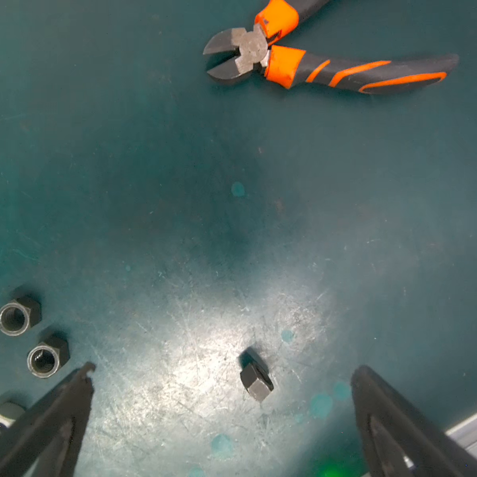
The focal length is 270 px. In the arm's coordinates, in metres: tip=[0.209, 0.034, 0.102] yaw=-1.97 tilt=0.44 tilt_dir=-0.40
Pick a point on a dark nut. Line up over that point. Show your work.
Dark nut: pixel (20, 312)
Where the gripper would land: (219, 304)
Error right in the picture ~ -0.134 m
Error up in the picture ~ -0.002 m
Picture right, in the arm's axes = (cos(yaw), sin(yaw)) = (cos(-1.97), sin(-1.97)) = (-0.389, -0.921)
Picture up, in the arm's axes = (-sin(yaw), cos(yaw)) = (0.921, -0.389)
Move = error right * picture right + error up * picture up = -0.134 * (-0.389, -0.921) + (-0.002) * (0.921, -0.389) = (0.050, 0.124) m
Goal = tip + move = (0.209, 0.034) + (0.050, 0.124) = (0.259, 0.158) m
Length of the move = sqrt(0.050**2 + 0.124**2) = 0.134 m
Lined up before the move (within 0.02 m)? 0.134 >= 0.02, so no
